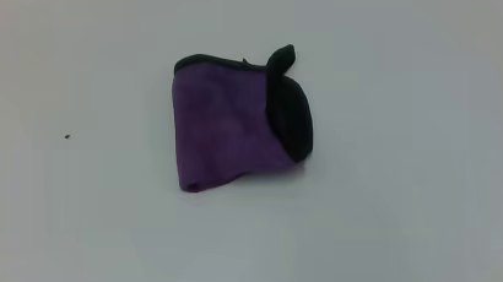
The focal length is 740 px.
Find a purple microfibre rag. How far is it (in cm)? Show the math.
Position in the image: (239, 113)
Edges: (175, 125), (308, 112)
Apparent span = √((308 - 175)² + (125 - 112)²) = 134 px
Real span ≈ 10.4 cm
Distance from the camera = focal length · real span / apparent span = 740 · 10.4 / 134 = 57.4 cm
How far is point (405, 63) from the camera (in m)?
0.629
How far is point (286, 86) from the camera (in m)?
0.588
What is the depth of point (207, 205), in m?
0.557
